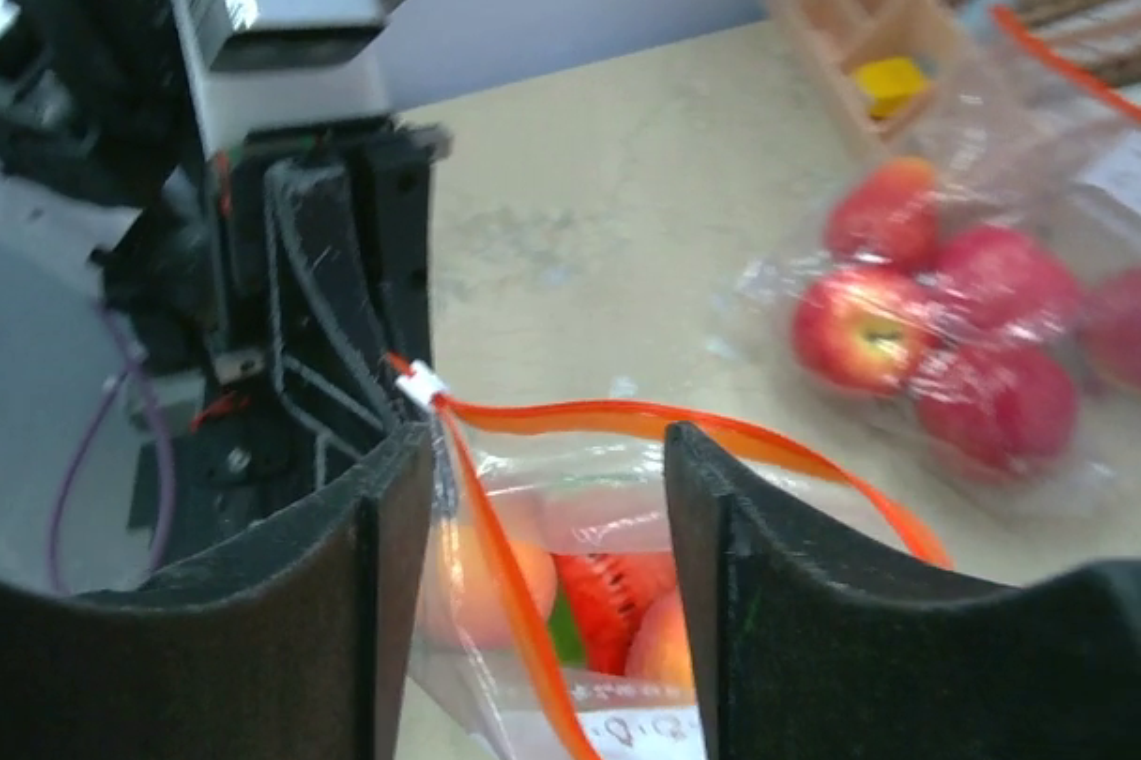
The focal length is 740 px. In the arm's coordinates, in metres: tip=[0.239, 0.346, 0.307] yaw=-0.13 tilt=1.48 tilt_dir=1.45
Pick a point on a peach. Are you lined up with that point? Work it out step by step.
Peach: at (884, 224)
Going straight down, the gripper lands at: (632, 652)
Gap right in the picture ≈ 0.160 m
Gap up in the picture ≈ 0.227 m
Picture right, in the arm's axes = (cos(yaw), sin(yaw)) = (cos(-0.13), sin(-0.13)) = (0.992, -0.130)
Picture up, in the arm's axes = (-sin(yaw), cos(yaw)) = (0.130, 0.992)
Move = gap right × picture right + gap up × picture up = 0.160 × (0.992, -0.130) + 0.227 × (0.130, 0.992) = (0.188, 0.204) m
New position = tip + move = (0.239, 0.346) + (0.188, 0.204) = (0.427, 0.550) m
Distance to move = √(0.188² + 0.204²) = 0.277 m
Lined up (within 0.02 m)? 0.277 ≥ 0.02, so no
